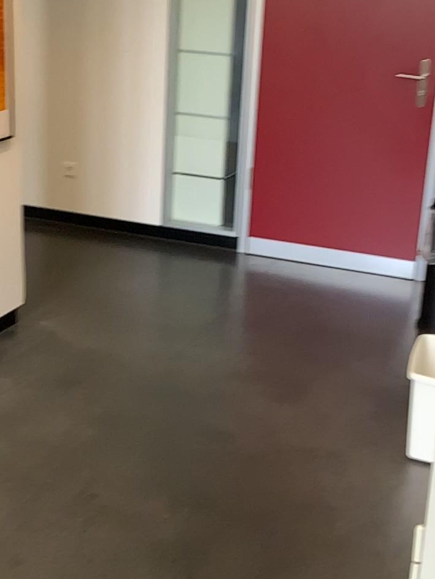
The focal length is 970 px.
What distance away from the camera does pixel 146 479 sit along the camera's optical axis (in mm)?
3107

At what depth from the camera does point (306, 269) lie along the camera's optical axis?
4987 millimetres

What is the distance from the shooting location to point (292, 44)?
4938 millimetres

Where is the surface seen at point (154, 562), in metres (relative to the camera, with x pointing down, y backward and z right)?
(0.74, -2.70, -0.17)

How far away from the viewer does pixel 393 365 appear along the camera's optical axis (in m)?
4.05

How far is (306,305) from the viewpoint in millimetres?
4640

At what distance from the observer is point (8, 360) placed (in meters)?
3.85

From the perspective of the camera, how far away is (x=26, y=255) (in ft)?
15.7

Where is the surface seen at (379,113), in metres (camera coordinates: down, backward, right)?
(-0.90, -4.93, 0.82)

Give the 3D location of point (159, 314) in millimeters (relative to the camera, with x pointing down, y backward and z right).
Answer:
(113, -4396, -261)

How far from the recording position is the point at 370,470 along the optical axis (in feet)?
10.7

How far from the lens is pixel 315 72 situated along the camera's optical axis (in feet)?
16.2
